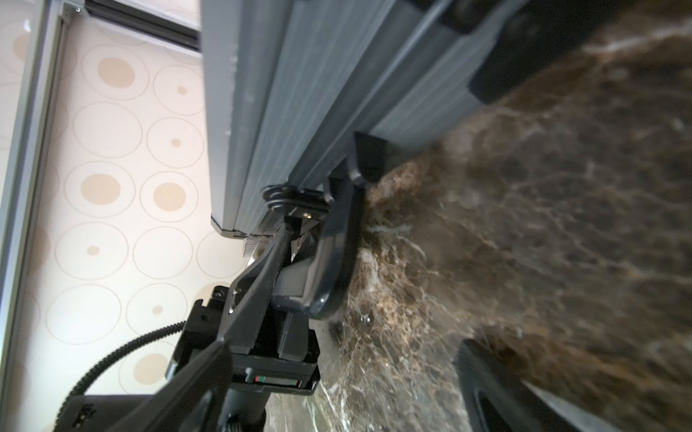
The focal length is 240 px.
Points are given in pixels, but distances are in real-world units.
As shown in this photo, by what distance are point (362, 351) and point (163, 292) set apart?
1.752 feet

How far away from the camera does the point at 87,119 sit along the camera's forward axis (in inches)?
18.57

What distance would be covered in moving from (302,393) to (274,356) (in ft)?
0.14

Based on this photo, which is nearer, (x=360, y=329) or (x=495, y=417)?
(x=495, y=417)

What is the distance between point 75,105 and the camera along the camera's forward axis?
465mm

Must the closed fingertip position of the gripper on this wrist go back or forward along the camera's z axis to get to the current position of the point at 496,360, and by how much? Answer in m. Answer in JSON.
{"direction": "back", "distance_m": 0.017}

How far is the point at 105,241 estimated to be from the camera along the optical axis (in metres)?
0.48

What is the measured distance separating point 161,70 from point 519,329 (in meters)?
0.72

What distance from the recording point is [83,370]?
457 millimetres

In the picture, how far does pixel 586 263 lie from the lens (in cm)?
6.8

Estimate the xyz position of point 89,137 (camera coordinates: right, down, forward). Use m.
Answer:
(-0.498, -0.142, 0.472)

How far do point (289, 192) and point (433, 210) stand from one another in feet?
0.28

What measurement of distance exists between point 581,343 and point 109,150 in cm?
69.7

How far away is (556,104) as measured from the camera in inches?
3.09

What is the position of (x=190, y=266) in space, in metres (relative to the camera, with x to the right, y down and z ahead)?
(-0.343, 0.108, 0.539)

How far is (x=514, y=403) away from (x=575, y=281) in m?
0.04

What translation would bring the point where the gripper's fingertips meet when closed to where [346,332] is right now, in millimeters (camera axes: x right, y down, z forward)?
(1, 36, 95)

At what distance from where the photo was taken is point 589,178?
0.07m

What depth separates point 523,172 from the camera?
0.280 ft

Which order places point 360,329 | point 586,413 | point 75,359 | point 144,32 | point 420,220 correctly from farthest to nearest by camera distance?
point 144,32, point 75,359, point 360,329, point 420,220, point 586,413

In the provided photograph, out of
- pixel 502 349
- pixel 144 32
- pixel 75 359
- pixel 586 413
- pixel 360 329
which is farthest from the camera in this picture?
pixel 144 32

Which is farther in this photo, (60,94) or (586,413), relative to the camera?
(60,94)

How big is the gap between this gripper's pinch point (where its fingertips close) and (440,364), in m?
0.05

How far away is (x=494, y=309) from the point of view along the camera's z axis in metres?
0.09

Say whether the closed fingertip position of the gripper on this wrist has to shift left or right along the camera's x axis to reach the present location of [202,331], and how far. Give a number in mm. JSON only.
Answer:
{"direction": "left", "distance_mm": 104}

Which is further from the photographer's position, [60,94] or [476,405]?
[60,94]

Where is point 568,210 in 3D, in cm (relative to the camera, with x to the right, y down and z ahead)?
(6.8, -0.1, 7.3)
